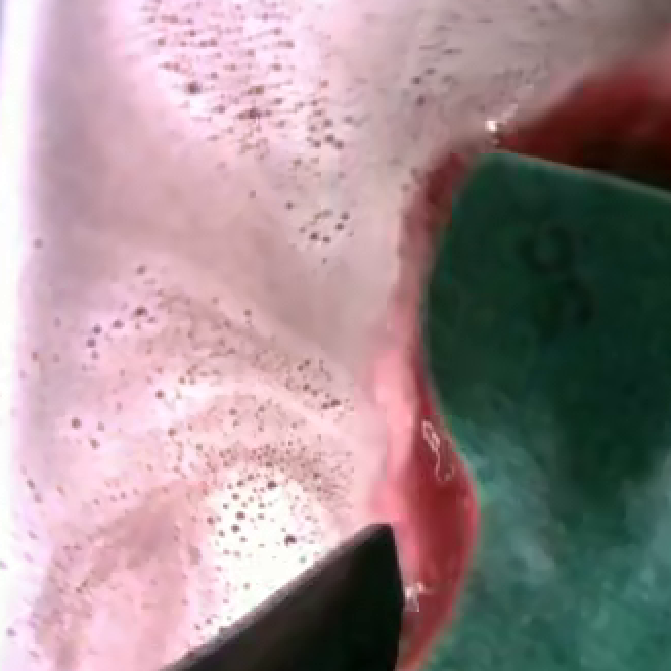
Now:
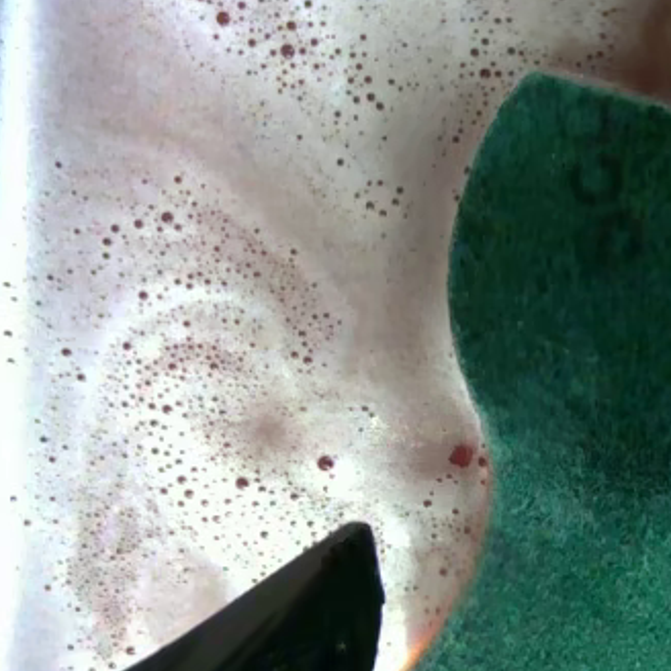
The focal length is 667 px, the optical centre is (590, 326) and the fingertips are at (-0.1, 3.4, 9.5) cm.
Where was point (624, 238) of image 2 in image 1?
[577, 305]
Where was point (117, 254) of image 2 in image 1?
[106, 354]
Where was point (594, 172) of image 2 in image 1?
[547, 244]
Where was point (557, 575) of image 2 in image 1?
[527, 617]
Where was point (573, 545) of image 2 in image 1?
[541, 589]
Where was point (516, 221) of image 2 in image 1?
[478, 291]
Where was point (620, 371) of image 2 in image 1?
[576, 429]
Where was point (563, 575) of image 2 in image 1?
[532, 618]
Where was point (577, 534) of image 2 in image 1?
[543, 580]
